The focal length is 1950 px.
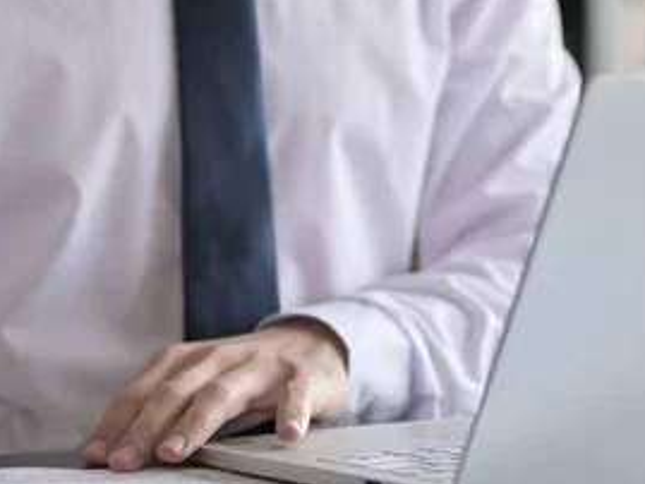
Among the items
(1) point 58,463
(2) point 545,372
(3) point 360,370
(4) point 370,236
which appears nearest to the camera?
(2) point 545,372

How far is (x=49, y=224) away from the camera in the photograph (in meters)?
1.45

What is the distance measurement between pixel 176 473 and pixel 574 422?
0.85 feet

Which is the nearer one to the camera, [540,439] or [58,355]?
[540,439]

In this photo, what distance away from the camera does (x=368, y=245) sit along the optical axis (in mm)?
1555

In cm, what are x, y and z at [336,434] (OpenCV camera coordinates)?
(1, 11, 113)

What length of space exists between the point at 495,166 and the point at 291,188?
19cm

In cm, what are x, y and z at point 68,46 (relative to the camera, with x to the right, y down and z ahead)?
(-19, -14, 145)

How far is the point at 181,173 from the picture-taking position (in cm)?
145

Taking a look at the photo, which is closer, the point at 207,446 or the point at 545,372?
the point at 545,372

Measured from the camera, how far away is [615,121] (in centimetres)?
80

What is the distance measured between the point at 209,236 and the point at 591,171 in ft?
2.01

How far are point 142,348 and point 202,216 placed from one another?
5.5 inches

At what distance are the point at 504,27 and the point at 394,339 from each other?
38cm

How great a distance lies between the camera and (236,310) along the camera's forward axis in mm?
1389

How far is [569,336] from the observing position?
851 mm

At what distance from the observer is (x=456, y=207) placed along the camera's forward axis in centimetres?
160

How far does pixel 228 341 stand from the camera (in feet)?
3.97

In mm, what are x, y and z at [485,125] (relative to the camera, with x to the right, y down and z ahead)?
(135, -97, 1620)

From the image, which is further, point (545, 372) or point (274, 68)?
point (274, 68)

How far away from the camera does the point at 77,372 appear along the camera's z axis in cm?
145

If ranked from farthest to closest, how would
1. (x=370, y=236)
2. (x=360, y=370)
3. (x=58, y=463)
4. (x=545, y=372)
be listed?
1. (x=370, y=236)
2. (x=360, y=370)
3. (x=58, y=463)
4. (x=545, y=372)

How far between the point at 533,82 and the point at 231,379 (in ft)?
1.88
